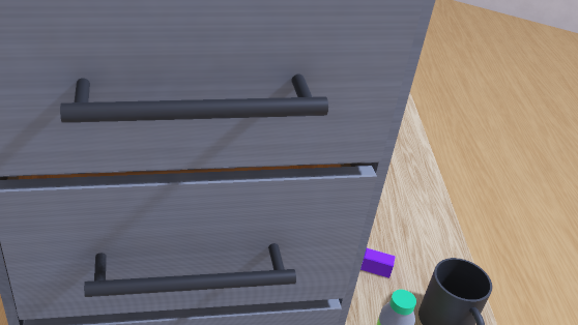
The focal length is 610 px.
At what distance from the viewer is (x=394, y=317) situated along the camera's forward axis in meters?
0.798

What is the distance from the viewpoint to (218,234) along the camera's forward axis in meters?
0.453

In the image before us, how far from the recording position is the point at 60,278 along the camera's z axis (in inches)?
17.69

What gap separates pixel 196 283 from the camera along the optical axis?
43.1 cm

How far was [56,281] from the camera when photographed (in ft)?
1.476

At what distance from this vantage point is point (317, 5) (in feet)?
1.156

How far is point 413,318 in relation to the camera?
2.651ft

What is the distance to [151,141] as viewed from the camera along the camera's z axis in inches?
15.25
